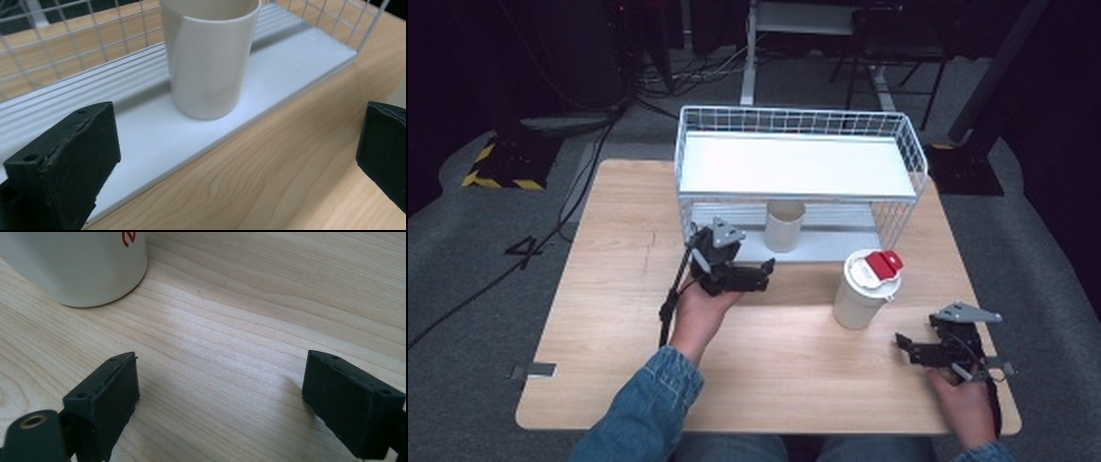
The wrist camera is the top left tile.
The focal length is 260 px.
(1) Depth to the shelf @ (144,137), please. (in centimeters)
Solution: Roughly 23.3 centimeters.
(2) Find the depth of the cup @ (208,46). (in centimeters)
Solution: Roughly 18.0 centimeters.
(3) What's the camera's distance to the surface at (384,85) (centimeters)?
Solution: Roughly 31.1 centimeters.
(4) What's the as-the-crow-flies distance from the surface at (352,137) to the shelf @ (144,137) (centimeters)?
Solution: Roughly 20.4 centimeters.
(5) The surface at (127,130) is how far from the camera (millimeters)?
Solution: Roughly 237 millimeters.
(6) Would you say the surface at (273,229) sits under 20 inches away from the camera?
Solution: Yes.
